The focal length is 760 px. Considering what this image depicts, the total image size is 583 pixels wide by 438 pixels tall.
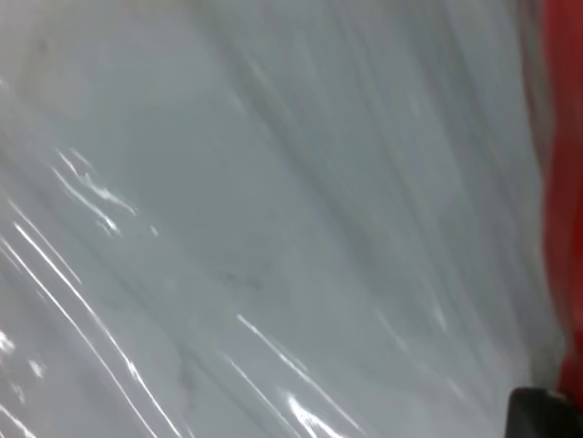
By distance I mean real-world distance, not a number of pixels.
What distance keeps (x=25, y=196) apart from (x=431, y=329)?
13.2 centimetres

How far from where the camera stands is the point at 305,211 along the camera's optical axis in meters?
0.225

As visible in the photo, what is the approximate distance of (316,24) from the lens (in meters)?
0.229

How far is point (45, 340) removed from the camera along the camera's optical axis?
0.774 ft

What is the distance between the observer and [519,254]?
21.4 centimetres

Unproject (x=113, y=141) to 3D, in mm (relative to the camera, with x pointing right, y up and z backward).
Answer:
(-55, 24, -237)

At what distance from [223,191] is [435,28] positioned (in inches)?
3.04

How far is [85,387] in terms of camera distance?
0.232 metres

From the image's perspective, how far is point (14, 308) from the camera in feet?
0.784

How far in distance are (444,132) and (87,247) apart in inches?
4.45

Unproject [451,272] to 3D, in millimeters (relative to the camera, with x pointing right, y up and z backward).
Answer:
(45, -15, -216)

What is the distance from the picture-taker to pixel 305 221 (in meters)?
0.225

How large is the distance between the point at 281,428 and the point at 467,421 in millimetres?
52

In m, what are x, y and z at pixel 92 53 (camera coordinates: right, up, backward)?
(-0.063, 0.052, -0.241)

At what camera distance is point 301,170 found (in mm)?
226

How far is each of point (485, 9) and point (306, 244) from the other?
83 mm

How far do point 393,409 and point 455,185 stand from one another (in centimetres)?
6.6

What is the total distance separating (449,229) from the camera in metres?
0.217
